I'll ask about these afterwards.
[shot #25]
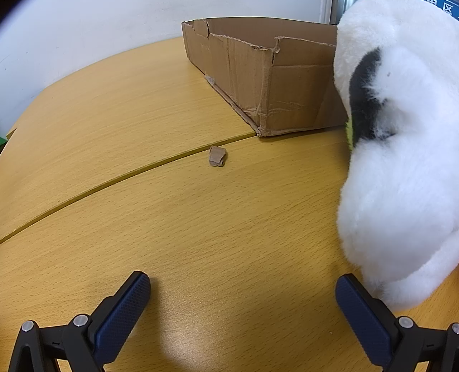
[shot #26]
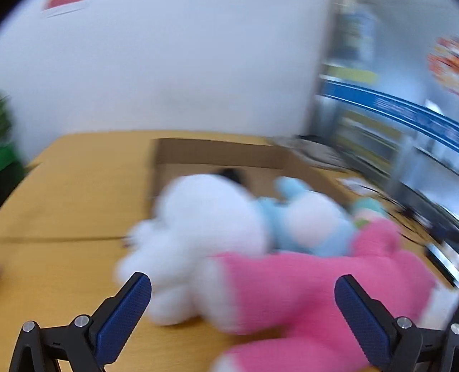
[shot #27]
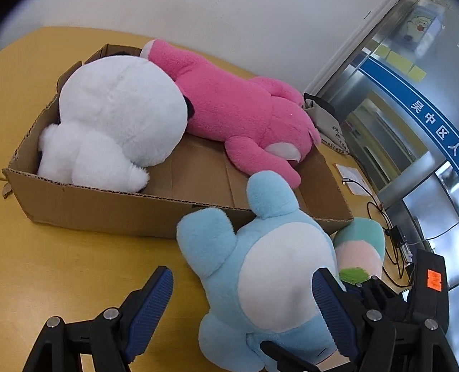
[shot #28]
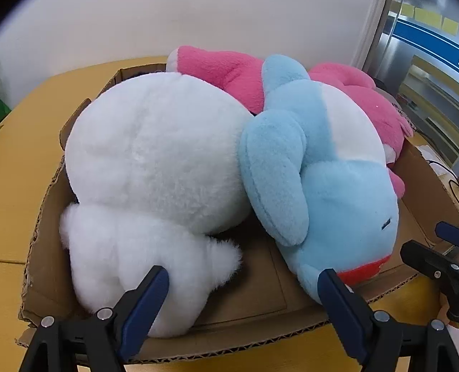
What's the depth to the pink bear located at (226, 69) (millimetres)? 262
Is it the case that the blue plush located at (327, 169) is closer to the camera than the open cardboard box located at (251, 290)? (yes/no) Yes.
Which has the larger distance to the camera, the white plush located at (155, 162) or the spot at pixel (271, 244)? spot at pixel (271, 244)
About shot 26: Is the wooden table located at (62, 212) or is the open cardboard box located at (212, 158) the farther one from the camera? open cardboard box
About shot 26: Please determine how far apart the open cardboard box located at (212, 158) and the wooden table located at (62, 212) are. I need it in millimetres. 444
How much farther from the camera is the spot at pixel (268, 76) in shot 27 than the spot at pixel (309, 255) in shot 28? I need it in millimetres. 799
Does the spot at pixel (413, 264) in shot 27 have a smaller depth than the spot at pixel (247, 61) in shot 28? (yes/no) No.
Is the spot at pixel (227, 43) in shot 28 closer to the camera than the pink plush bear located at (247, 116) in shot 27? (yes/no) No.
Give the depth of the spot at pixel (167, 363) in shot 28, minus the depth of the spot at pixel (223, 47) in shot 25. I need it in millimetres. -75
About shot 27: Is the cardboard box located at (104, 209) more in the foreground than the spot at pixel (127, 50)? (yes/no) Yes.
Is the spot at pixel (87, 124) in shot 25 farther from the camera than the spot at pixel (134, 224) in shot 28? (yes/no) Yes.
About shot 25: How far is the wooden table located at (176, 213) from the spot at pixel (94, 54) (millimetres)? 835
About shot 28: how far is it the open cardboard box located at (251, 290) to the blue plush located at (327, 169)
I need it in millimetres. 110
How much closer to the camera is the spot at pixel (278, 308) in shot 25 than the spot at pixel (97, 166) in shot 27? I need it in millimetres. 72
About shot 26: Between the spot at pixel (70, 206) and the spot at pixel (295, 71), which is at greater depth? spot at pixel (295, 71)
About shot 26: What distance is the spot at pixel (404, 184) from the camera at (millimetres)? 718
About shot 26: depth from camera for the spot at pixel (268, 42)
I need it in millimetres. 974
